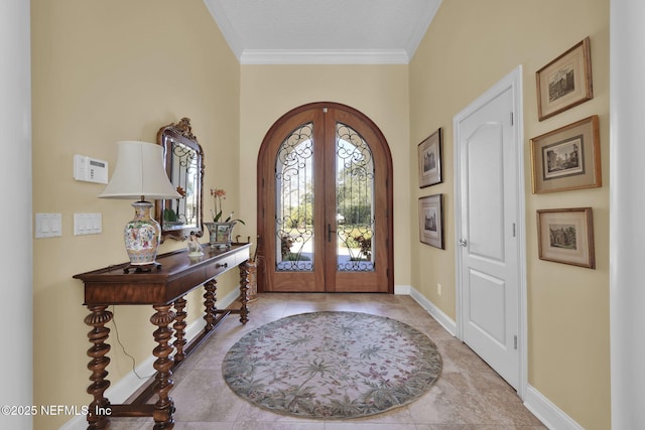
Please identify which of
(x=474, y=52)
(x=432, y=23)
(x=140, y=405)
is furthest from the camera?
(x=432, y=23)

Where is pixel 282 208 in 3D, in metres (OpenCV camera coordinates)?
(-0.60, -0.09, 4.42)

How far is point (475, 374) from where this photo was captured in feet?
7.31

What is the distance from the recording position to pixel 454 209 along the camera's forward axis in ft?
9.64

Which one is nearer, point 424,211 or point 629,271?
point 629,271

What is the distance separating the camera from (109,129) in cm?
182

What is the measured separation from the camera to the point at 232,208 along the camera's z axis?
4.09 metres

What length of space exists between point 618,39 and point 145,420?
3.00 metres

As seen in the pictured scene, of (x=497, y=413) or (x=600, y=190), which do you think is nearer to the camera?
(x=600, y=190)

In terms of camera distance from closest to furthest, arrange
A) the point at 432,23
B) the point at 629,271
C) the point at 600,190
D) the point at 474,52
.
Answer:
the point at 629,271, the point at 600,190, the point at 474,52, the point at 432,23

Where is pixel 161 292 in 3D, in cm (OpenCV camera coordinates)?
(-88, 42, 160)

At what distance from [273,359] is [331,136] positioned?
3.13 meters

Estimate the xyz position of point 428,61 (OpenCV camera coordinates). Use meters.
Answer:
(1.30, -1.88, 3.58)

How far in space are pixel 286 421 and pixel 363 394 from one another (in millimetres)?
543

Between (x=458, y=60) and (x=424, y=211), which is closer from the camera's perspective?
(x=458, y=60)

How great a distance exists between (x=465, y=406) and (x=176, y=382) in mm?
1993

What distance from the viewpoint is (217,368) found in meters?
2.32

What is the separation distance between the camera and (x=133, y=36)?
2037 millimetres

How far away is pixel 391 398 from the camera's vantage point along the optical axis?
76.4 inches

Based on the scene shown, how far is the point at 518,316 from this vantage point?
77.9 inches

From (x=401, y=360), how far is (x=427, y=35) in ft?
12.1

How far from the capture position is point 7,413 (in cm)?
113

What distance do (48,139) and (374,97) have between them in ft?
12.8
